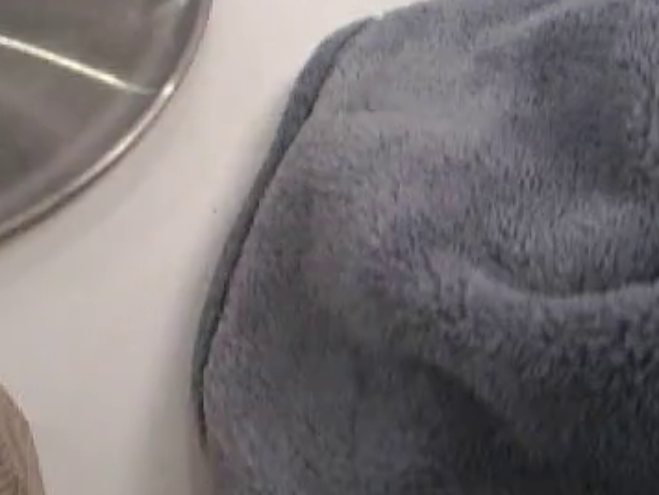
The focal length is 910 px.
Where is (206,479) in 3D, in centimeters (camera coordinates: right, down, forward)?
(-3.5, 6.7, 26.7)

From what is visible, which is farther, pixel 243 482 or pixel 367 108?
pixel 367 108

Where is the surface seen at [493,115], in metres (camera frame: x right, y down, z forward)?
(0.045, -0.036, 0.251)

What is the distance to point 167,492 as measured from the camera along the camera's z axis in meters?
0.264

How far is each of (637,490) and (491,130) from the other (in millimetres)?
105

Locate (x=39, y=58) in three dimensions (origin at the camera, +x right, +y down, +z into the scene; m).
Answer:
(-0.104, -0.068, 0.328)

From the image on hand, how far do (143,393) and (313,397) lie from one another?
0.230 ft

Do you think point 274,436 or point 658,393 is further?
point 274,436

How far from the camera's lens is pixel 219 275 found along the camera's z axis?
0.953ft

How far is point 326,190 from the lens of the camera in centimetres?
25.3

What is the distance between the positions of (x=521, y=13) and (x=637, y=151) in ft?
0.352

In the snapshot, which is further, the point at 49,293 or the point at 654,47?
the point at 49,293

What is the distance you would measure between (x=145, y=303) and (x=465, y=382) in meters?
0.131

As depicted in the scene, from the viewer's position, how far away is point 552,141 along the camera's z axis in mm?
232

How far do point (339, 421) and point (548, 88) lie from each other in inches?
4.26

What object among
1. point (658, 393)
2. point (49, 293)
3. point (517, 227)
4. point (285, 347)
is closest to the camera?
point (658, 393)

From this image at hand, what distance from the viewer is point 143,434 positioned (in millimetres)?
272

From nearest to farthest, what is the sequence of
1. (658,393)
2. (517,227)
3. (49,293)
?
(658,393), (517,227), (49,293)

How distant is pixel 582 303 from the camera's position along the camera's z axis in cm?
17.5

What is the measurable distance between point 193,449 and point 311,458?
0.064 m

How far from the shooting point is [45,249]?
0.299 metres

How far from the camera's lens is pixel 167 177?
1.039 feet

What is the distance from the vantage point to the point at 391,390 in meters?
0.215
